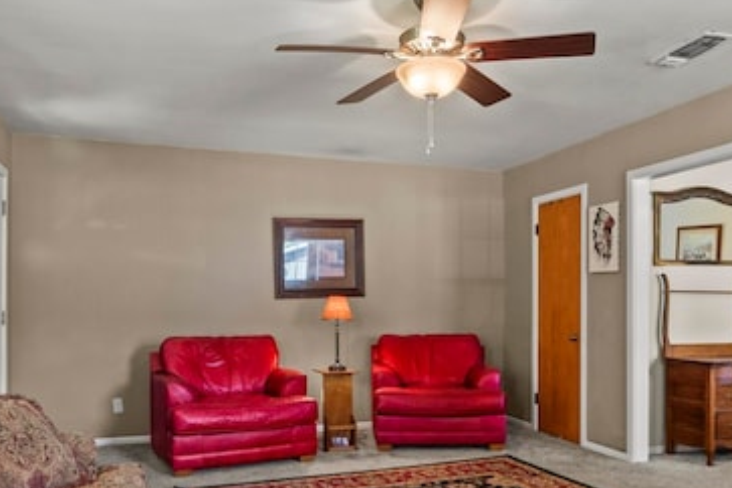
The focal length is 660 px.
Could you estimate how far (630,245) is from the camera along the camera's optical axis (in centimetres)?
470

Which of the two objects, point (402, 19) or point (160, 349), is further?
point (160, 349)

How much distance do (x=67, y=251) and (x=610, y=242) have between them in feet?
13.5

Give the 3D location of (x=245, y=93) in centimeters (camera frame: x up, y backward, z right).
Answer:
(90, -411, -74)

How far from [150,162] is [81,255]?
0.91 m

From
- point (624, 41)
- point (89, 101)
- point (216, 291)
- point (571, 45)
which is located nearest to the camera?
point (571, 45)

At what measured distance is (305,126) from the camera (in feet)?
15.9

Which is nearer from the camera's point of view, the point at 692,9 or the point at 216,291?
the point at 692,9

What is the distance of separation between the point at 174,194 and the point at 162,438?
2.00 meters

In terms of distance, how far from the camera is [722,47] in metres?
3.37

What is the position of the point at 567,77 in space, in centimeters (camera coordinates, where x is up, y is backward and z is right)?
(93, -382, 114)

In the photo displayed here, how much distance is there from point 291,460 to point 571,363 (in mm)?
2360

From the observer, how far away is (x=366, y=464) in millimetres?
4552

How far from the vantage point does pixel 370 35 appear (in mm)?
3217

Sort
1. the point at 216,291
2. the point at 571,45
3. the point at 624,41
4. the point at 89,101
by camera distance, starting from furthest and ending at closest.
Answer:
1. the point at 216,291
2. the point at 89,101
3. the point at 624,41
4. the point at 571,45

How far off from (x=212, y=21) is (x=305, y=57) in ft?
1.92

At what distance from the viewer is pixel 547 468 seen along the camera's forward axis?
4.38m

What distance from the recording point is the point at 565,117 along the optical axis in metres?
4.64

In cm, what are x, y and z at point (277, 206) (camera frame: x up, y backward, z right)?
(31, -574, -76)

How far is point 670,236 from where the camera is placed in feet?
16.7

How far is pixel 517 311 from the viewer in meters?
6.13

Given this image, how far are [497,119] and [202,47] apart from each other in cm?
216

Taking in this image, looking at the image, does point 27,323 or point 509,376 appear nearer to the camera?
point 27,323
